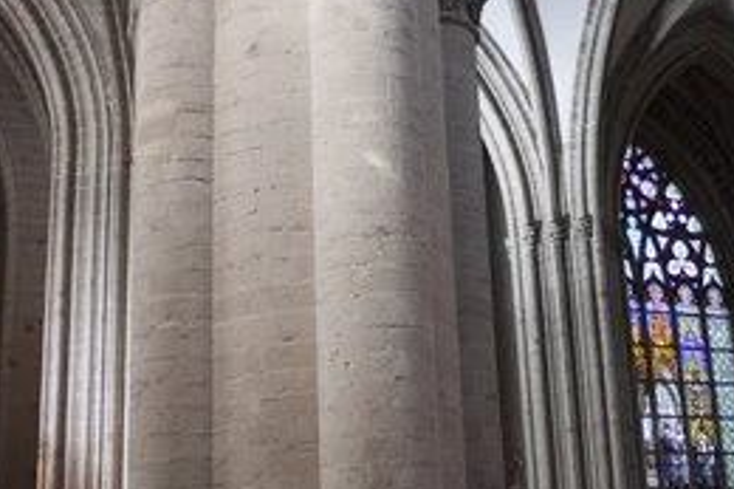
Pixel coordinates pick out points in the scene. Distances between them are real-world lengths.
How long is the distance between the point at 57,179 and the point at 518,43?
5033 millimetres

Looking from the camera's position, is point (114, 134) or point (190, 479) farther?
point (114, 134)

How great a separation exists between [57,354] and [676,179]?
9.84m

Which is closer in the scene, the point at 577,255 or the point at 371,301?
the point at 371,301

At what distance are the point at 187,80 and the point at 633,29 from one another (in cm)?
945

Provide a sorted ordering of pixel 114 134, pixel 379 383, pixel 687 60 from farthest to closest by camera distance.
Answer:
pixel 687 60, pixel 114 134, pixel 379 383

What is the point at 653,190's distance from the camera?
20716 mm

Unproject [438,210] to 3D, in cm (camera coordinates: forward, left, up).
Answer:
(862, -40, 19)

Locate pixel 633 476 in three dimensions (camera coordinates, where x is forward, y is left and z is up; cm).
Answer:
(1519, -262, -227)

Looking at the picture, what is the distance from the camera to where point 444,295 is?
8452mm

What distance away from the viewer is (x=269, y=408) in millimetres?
8082

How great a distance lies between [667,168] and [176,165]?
43.3ft

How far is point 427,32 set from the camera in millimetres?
8932

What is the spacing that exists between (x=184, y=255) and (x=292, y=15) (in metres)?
1.52

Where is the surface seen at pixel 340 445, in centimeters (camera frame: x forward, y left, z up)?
(770, 13, -98)

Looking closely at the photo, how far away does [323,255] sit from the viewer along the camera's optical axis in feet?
26.8

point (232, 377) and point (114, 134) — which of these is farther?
point (114, 134)

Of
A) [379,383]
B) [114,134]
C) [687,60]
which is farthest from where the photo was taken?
[687,60]

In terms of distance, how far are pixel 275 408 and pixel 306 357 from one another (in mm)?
307

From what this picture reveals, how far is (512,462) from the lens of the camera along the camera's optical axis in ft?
59.0

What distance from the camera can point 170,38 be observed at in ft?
29.7

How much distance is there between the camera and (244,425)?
8.11 meters

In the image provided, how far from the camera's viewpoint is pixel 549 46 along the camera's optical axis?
647 inches
